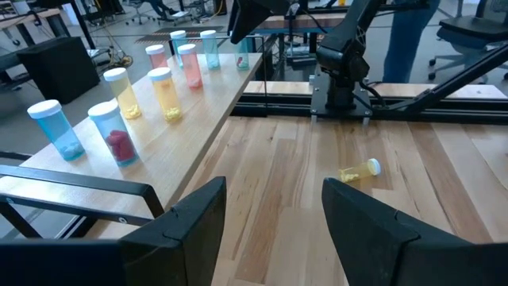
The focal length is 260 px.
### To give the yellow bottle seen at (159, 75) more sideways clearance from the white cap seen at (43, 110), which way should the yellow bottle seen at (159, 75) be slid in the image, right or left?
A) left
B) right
B

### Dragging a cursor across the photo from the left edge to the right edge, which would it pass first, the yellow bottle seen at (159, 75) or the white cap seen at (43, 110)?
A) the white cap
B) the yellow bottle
A

